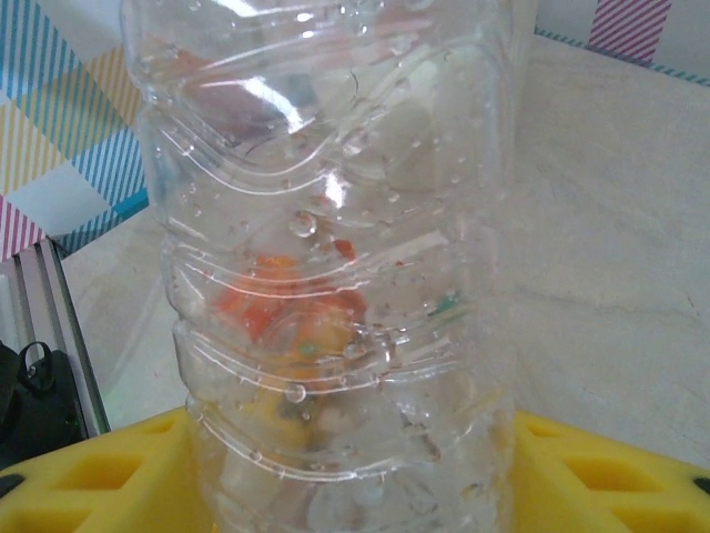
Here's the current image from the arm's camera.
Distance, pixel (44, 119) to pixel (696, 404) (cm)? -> 69.7 cm
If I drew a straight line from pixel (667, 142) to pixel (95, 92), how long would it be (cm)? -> 64.8 cm
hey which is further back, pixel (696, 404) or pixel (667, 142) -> Pixel (667, 142)
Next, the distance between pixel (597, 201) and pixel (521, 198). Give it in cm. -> 6.9 cm
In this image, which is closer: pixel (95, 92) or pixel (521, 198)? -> Pixel (521, 198)
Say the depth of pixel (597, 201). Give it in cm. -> 41.9 cm
